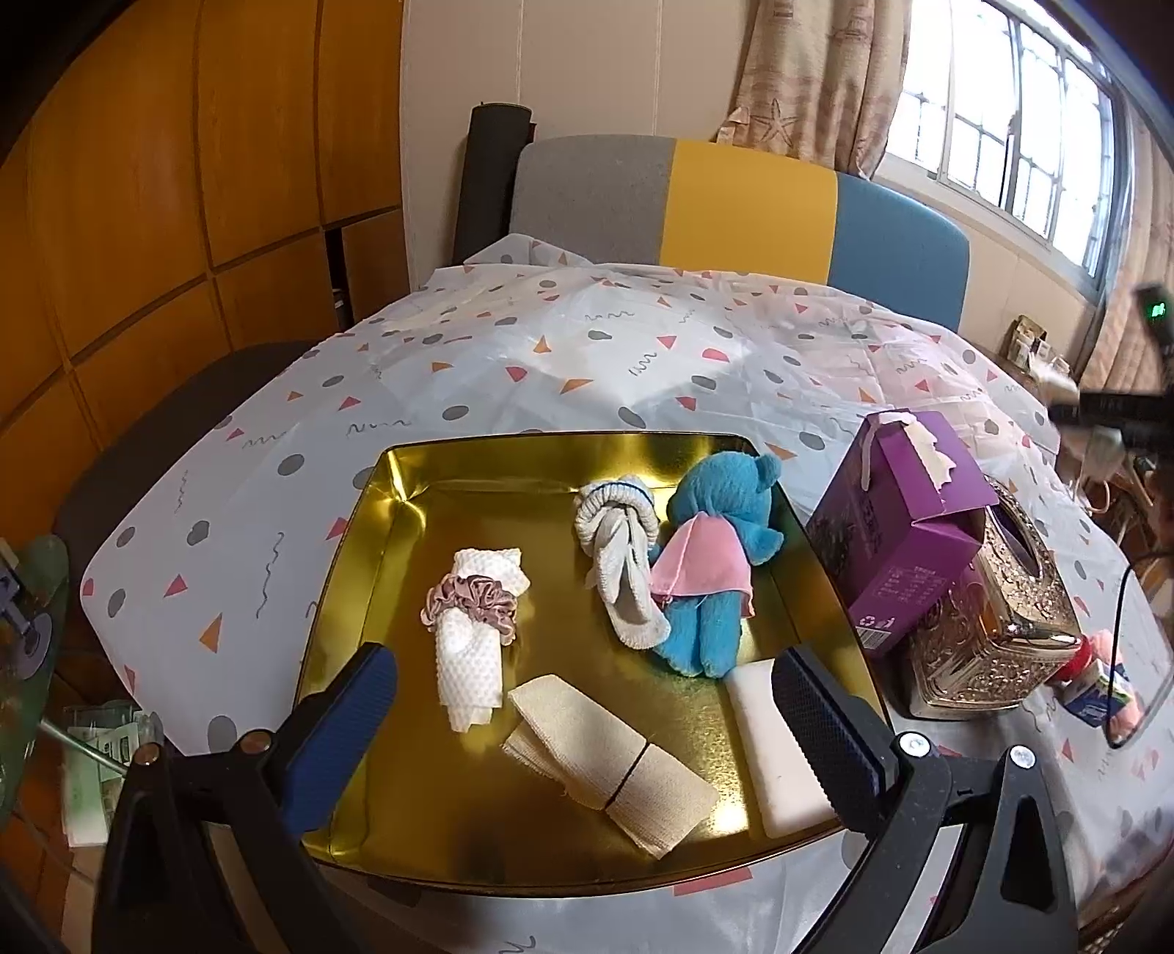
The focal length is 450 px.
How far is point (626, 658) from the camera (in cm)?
24.7
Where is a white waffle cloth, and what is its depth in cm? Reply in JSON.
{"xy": [470, 660], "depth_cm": 21.2}
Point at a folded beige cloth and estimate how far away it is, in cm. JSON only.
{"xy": [609, 764], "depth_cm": 17.5}
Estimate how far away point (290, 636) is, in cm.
24.6
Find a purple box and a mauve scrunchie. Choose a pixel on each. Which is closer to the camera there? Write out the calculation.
Purple box: at (903, 529), depth ~ 18.3 cm
Mauve scrunchie: at (474, 597), depth ~ 22.8 cm
Compare the depths: 18.3 < 22.8
Closer to the camera: purple box
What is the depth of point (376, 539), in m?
0.291
